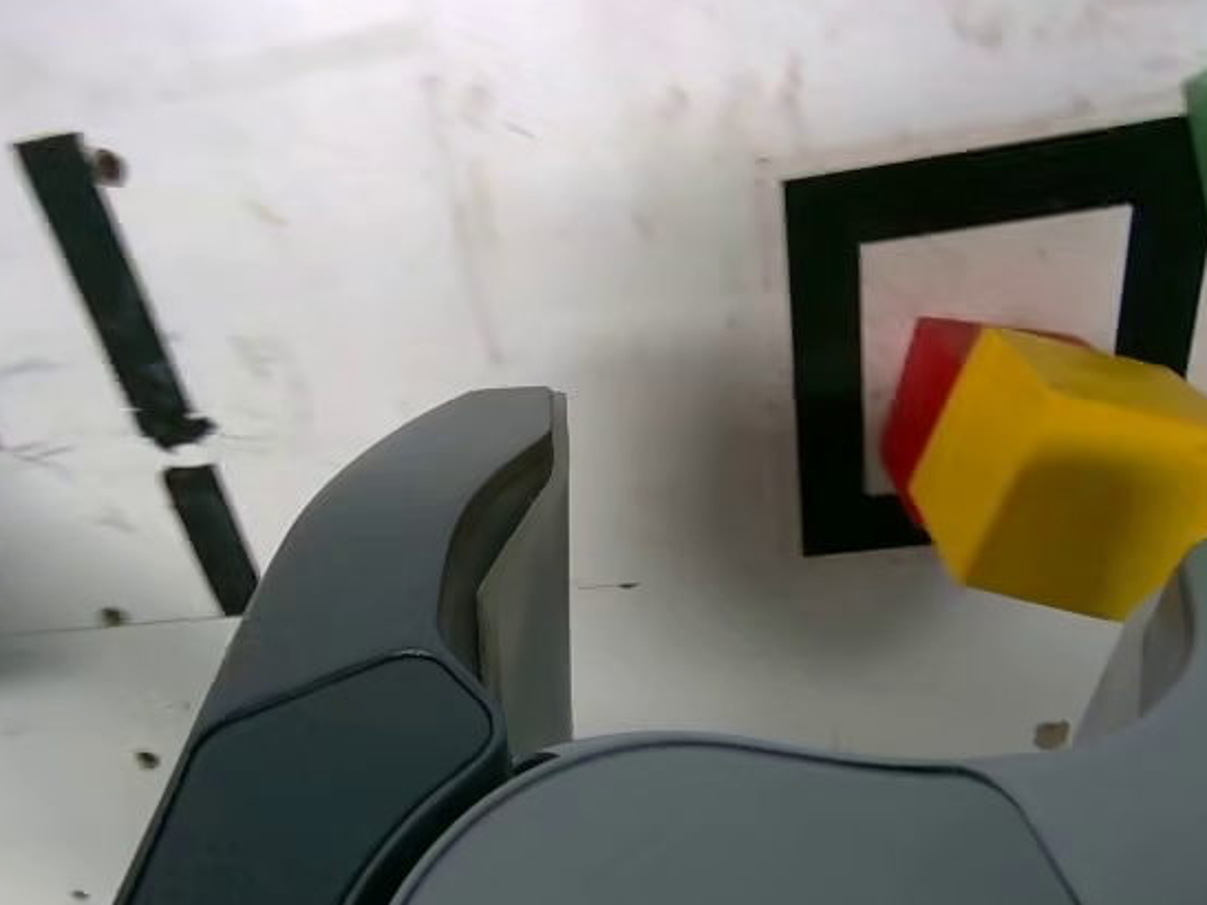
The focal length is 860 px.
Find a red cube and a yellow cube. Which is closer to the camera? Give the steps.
Red cube: pixel (925, 396), depth ≈ 20.5 cm
Yellow cube: pixel (1073, 473), depth ≈ 14.8 cm
Depths: 14.8 < 20.5
Answer: yellow cube
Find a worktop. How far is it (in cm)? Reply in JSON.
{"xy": [497, 199], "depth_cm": 21.2}
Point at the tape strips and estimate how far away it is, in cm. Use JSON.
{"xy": [102, 283], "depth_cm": 23.4}
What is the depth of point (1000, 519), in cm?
15.5
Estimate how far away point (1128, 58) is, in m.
0.18
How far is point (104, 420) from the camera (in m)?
0.26
